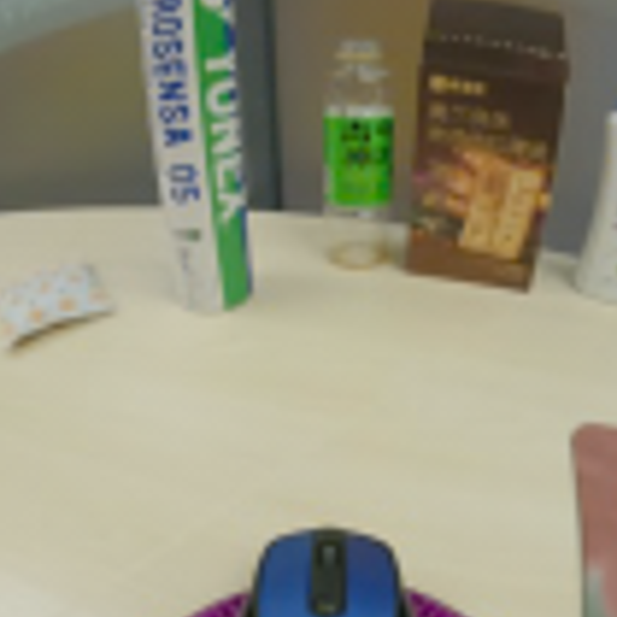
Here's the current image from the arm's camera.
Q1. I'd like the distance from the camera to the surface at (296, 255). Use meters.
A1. 0.509 meters

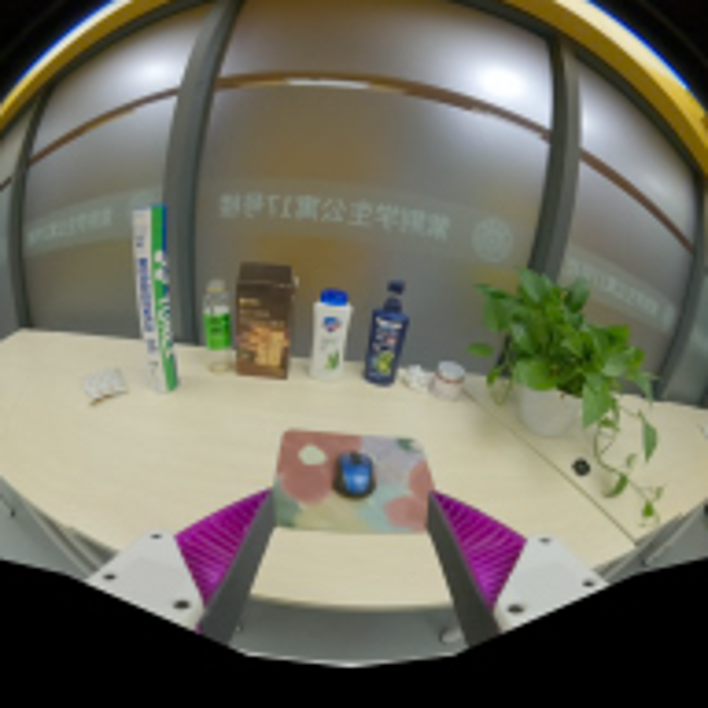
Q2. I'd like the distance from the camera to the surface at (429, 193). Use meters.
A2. 0.723 meters

